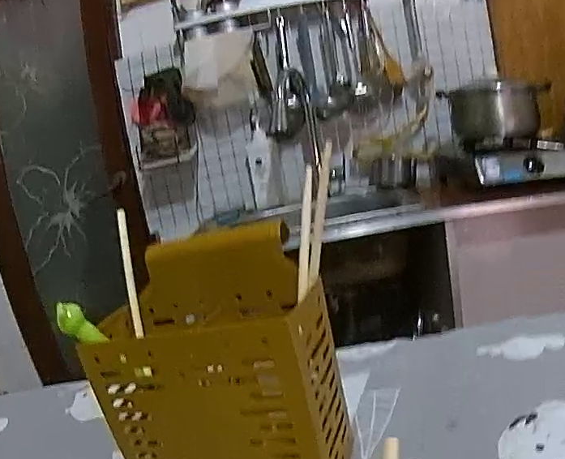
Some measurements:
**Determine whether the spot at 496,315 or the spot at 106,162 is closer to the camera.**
the spot at 496,315

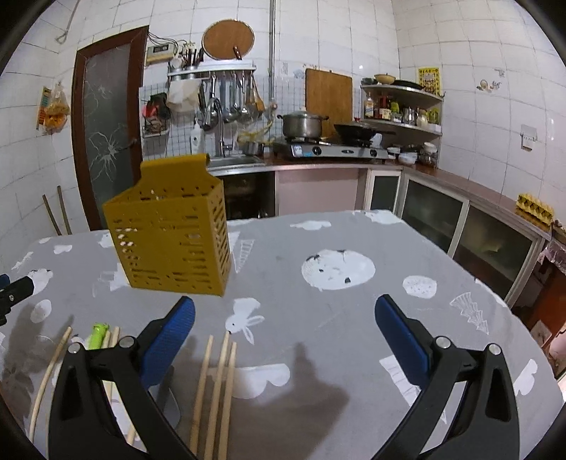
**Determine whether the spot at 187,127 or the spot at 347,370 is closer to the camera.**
the spot at 347,370

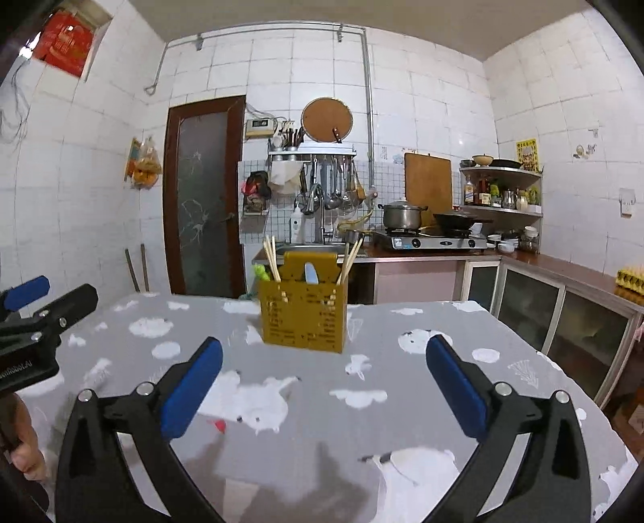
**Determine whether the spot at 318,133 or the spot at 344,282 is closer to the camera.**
the spot at 344,282

